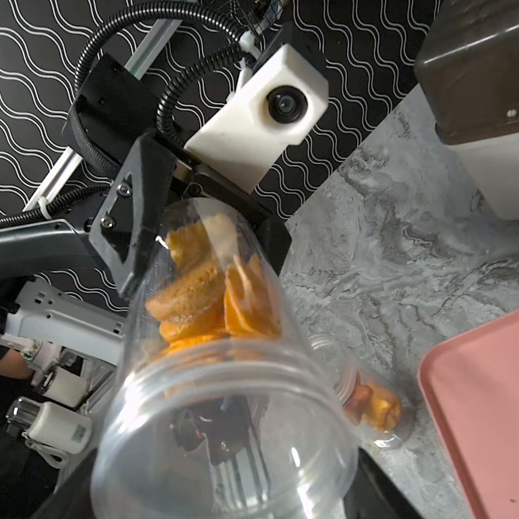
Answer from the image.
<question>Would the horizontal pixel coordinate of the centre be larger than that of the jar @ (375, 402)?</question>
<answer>no</answer>
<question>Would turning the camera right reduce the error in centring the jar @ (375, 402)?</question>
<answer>yes</answer>
